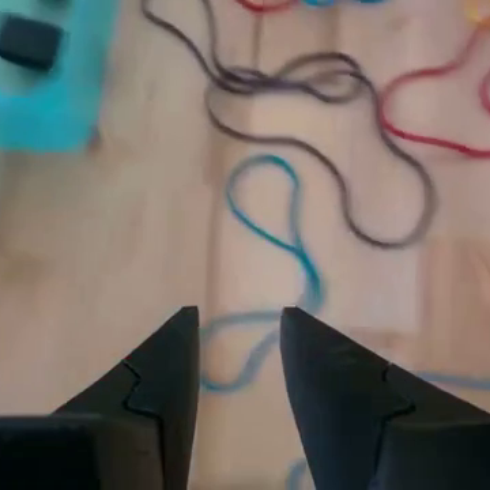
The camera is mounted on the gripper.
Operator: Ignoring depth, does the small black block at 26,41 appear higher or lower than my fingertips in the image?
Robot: higher
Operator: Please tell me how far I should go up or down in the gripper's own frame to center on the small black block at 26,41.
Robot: 3.1 inches up
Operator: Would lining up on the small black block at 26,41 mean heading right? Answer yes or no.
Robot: no
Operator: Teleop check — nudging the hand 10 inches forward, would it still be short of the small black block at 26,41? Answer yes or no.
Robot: no
